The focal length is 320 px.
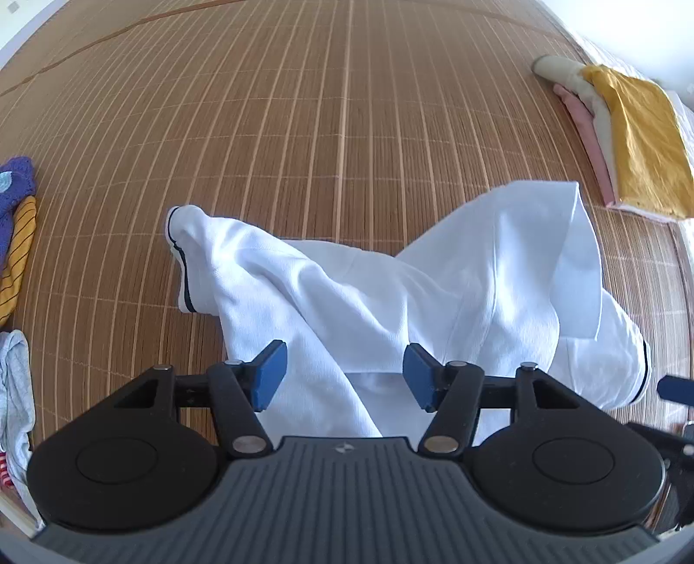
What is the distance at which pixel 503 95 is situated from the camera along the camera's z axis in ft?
1.060

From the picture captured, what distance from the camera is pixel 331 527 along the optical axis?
0.041 m

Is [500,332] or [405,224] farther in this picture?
[405,224]

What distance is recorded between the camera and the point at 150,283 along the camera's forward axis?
229 millimetres

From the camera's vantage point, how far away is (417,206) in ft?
0.853

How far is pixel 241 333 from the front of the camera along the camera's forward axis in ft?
0.546

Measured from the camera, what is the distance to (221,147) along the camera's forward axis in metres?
0.273

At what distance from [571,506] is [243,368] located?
4.03 inches

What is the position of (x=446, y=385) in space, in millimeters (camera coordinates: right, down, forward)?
(33, 34, 99)

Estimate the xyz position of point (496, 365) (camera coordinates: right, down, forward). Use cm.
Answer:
(8.9, 5.0, 17.5)

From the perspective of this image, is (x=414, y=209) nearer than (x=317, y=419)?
No

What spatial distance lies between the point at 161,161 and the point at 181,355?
0.193 metres

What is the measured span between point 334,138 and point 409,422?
0.244 m

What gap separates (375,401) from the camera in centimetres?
18.6

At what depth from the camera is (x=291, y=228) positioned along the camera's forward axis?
9.76 inches

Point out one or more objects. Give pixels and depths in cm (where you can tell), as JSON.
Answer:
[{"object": "white polo shirt", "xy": [391, 295]}, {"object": "bamboo mat", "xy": [304, 130], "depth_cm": 28.2}, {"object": "yellow garment", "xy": [638, 139]}]

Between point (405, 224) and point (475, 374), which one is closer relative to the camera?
point (475, 374)

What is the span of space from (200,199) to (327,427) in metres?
0.210
